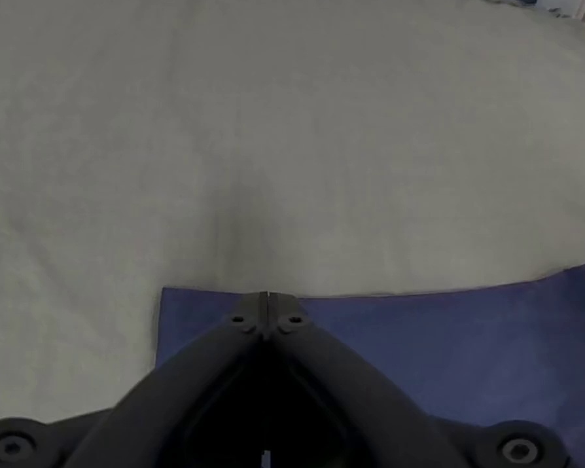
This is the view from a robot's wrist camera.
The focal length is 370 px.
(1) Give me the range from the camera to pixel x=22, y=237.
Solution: 256mm
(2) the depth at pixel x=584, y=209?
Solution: 359mm
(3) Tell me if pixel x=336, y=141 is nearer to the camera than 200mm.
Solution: no
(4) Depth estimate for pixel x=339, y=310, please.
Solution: 271mm
